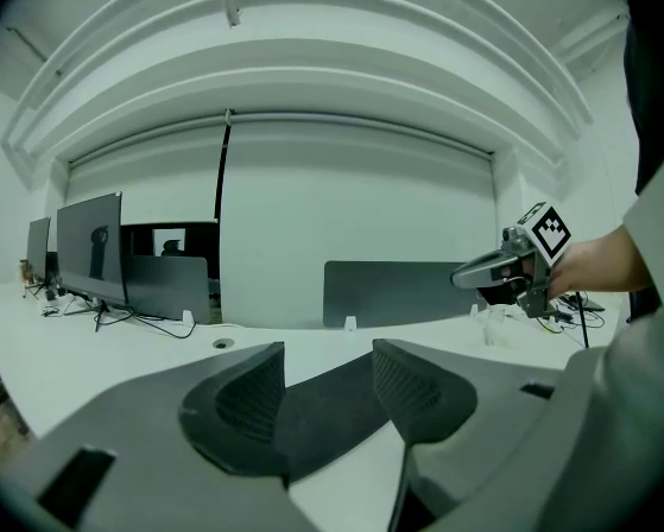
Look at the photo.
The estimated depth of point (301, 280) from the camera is 875 mm.
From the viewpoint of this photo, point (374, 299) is 636 mm away.
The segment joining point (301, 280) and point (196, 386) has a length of 840 mm.
